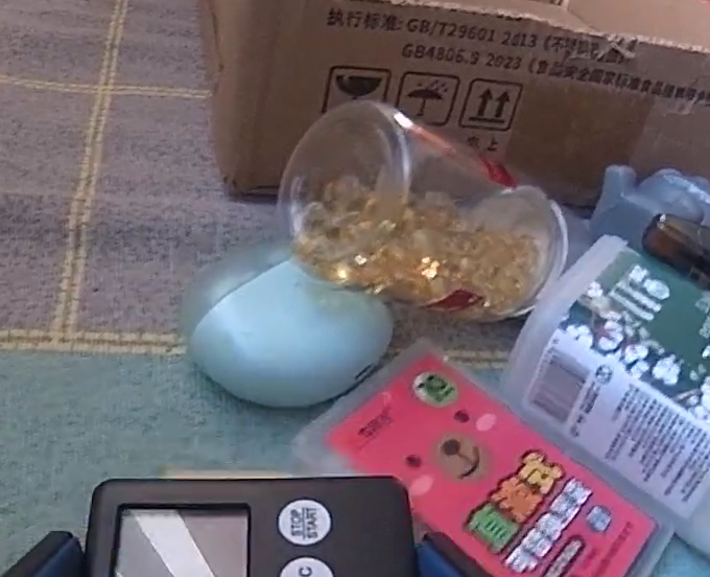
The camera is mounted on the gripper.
front-most of the spot at pixel [446, 543], the spot at pixel [513, 277]:
spot at pixel [446, 543]
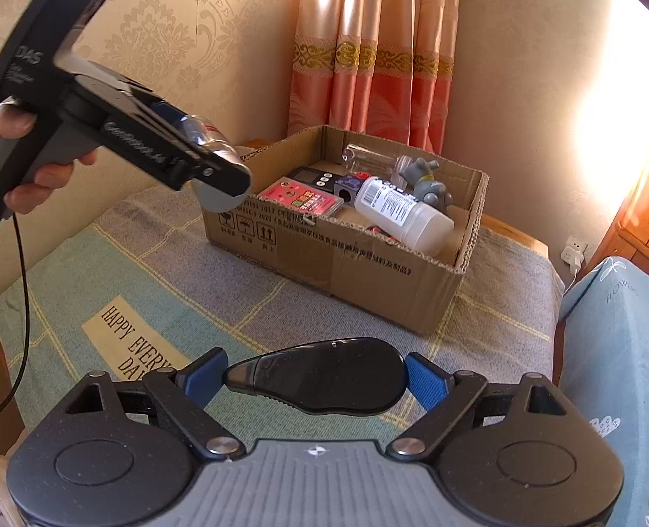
front-most of the spot at pixel [339, 43], the spot at pixel [551, 194]:
spot at pixel [339, 43]
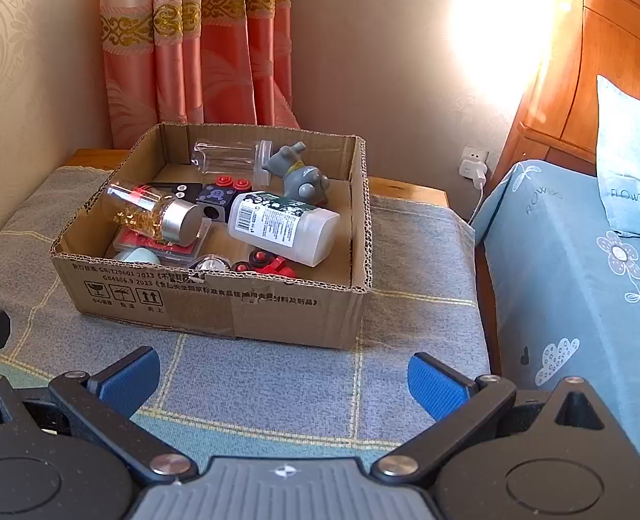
front-most of the spot at pixel [514, 36], the spot at pixel [300, 389]:
spot at pixel [300, 389]
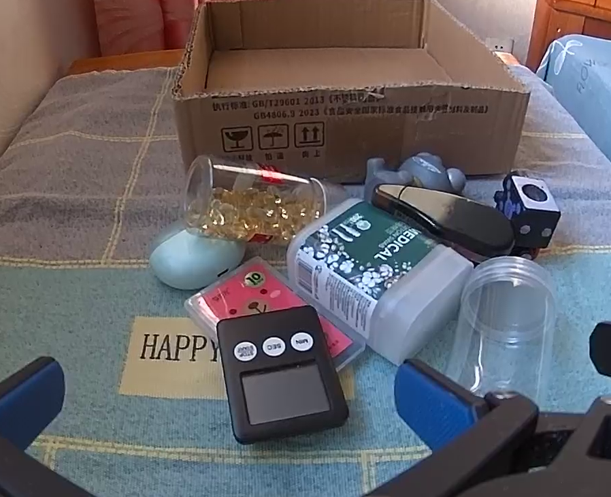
front-most of the spot at pixel [164, 137], the spot at pixel [423, 221]:
spot at pixel [423, 221]
